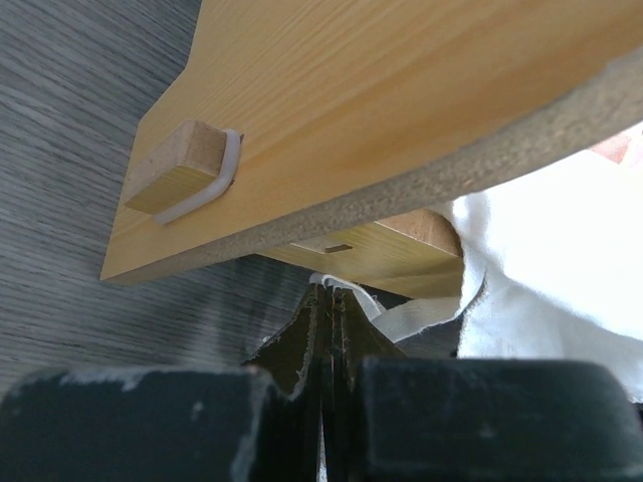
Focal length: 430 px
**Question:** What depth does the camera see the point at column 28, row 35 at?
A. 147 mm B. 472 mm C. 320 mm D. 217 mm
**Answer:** A

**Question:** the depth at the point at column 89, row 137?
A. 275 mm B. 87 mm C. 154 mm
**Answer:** C

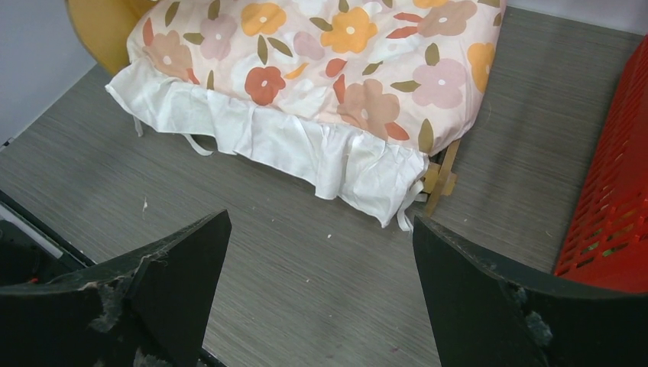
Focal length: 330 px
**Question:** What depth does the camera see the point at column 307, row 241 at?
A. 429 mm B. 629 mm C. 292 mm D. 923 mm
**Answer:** A

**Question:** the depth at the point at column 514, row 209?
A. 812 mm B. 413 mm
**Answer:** B

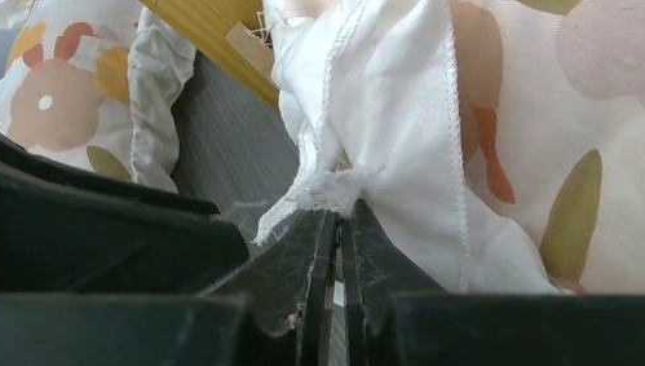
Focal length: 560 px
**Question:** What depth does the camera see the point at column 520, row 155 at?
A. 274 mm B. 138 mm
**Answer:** B

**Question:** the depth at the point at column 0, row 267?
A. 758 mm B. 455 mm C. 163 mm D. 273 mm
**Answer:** C

